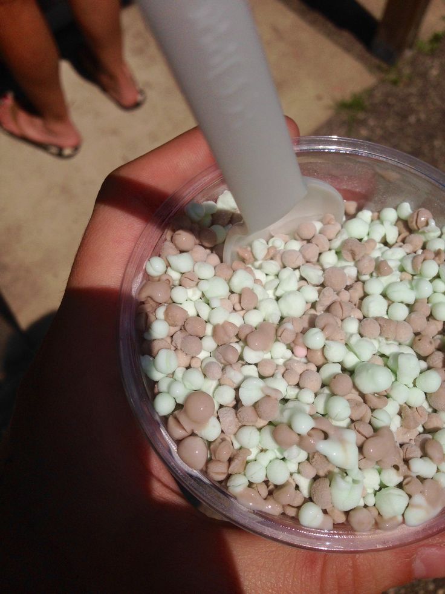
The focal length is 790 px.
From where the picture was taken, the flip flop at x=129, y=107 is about 1540 mm away.
